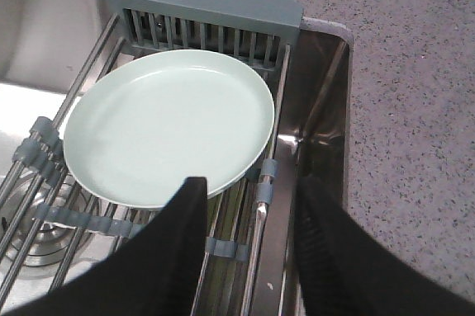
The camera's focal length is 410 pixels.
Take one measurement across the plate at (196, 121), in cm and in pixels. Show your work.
Physical size: about 18.0 cm
Endpoints: (64, 151), (273, 105)
Size in pixels = sqrt((273 - 64)^2 + (151 - 105)^2) = 214 px
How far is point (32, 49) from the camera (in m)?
0.507
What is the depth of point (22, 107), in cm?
55.0
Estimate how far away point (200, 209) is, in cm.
9.7
